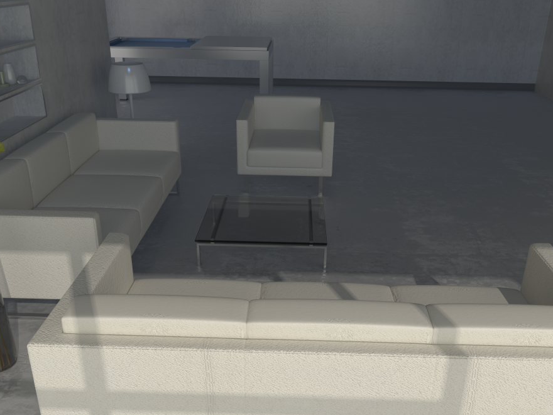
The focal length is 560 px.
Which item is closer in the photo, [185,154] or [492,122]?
[185,154]

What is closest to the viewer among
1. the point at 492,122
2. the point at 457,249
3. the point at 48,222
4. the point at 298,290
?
the point at 298,290

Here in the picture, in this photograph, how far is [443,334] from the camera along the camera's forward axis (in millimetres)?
1675

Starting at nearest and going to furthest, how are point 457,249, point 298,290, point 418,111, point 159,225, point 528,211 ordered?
point 298,290 < point 457,249 < point 159,225 < point 528,211 < point 418,111

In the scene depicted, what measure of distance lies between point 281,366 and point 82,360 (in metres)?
0.60

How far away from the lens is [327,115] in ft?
14.5

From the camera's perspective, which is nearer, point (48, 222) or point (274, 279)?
point (48, 222)

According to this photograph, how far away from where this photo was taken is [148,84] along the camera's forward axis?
462cm

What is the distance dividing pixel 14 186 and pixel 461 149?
4255 mm

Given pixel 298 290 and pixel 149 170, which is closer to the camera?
pixel 298 290

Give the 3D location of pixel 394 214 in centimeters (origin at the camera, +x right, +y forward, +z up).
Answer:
(88, 410, -5)

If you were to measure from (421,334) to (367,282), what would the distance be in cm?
151

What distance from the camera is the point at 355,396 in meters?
1.70

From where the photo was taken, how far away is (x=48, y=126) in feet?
12.9

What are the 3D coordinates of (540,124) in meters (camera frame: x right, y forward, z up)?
(3.18, 6.67, 0.99)

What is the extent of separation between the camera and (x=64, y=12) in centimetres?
416

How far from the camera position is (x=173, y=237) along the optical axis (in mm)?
3707

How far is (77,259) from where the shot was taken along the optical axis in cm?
262

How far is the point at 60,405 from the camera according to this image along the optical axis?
1756mm

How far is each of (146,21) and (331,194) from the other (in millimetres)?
5441

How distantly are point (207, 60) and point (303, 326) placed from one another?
7589mm

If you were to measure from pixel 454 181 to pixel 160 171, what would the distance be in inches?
99.0

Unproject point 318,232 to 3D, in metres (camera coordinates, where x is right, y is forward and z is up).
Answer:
(0.26, 3.36, -0.15)
